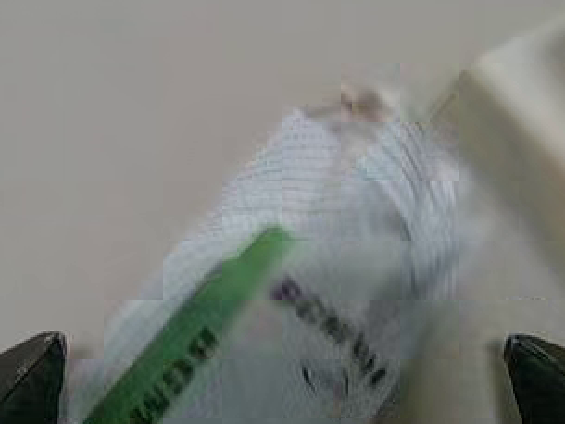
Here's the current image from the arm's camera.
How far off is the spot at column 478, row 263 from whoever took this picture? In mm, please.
129 millimeters
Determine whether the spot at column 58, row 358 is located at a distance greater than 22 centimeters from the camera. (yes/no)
no
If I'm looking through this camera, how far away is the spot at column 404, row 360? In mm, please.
113 millimeters
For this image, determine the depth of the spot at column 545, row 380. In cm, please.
9.9 centimeters
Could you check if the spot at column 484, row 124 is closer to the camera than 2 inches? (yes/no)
no
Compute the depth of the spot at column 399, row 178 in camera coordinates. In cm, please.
11.0 centimeters
